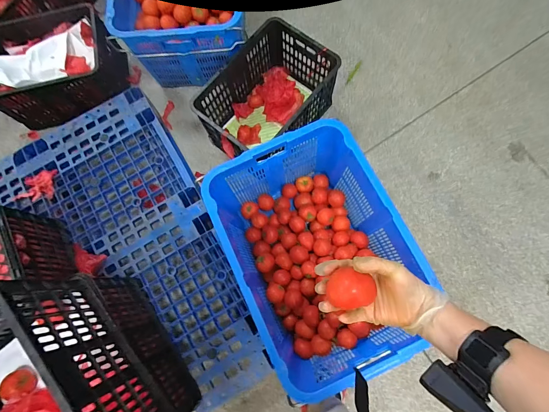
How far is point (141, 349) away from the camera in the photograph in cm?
86.9

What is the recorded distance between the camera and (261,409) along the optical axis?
1.081 m

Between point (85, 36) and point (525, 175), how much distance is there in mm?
1785

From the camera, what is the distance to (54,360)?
21.72 inches

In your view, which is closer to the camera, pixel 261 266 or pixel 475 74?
pixel 261 266

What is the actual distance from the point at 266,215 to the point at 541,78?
4.270 feet

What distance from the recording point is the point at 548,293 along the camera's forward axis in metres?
1.117

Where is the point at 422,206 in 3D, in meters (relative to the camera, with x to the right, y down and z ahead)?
(0.586, 0.001, 1.214)

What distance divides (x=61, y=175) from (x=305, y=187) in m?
0.946

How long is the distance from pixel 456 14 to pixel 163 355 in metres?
1.876

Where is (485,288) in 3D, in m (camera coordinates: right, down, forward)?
(0.783, 0.304, 1.132)

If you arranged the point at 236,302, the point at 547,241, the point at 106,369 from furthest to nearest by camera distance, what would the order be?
1. the point at 547,241
2. the point at 236,302
3. the point at 106,369

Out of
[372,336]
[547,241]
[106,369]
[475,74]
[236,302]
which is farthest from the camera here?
[475,74]

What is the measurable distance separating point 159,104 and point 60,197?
22.56 inches

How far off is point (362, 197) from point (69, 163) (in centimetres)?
111.7

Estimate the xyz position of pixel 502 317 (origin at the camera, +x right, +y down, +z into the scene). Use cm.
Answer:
(87.6, 42.8, 117.3)

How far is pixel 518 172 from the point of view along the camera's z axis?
4.011 feet

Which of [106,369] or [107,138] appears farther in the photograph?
[107,138]

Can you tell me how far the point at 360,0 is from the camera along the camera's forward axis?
148.5cm

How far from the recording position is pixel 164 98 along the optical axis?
1.387 m

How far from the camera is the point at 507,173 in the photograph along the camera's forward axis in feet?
4.006

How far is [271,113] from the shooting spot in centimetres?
130.9

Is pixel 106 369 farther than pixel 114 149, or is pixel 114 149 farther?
pixel 114 149
